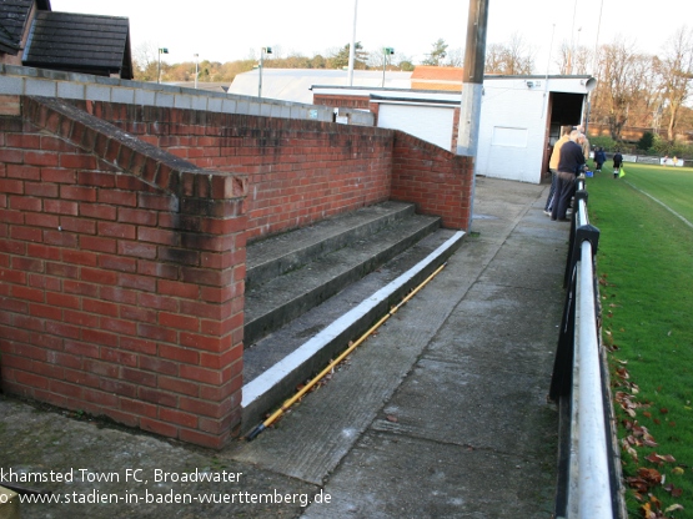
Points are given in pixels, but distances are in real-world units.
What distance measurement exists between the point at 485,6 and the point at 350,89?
15.9 meters

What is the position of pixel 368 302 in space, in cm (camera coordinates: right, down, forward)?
(21, 40, 627)

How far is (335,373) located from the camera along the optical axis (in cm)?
504

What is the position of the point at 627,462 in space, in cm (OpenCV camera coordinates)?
(169, 122, 401)

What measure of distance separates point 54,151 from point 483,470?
301 centimetres

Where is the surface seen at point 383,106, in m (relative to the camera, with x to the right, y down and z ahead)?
(1.43, -5.83, 25.60)

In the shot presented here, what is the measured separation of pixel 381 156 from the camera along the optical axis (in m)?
10.4

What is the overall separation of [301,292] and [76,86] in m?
2.40

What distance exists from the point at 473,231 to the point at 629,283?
3310 millimetres

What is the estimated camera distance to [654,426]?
4562 millimetres

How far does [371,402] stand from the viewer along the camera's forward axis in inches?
181

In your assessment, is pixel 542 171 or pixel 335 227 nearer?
pixel 335 227

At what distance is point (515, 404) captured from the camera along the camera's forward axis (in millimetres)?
4670

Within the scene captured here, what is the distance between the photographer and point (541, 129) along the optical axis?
1016 inches

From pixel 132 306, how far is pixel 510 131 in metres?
24.6

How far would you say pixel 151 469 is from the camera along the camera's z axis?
347 cm

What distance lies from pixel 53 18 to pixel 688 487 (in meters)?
14.4

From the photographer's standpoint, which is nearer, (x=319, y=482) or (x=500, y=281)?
(x=319, y=482)

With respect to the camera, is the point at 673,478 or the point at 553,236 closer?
the point at 673,478

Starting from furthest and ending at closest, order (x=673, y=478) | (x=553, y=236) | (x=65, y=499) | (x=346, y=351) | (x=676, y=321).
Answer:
(x=553, y=236)
(x=676, y=321)
(x=346, y=351)
(x=673, y=478)
(x=65, y=499)

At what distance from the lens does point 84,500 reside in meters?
3.18

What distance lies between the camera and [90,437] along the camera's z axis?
3.75m

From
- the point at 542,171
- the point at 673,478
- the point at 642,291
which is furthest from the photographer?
the point at 542,171
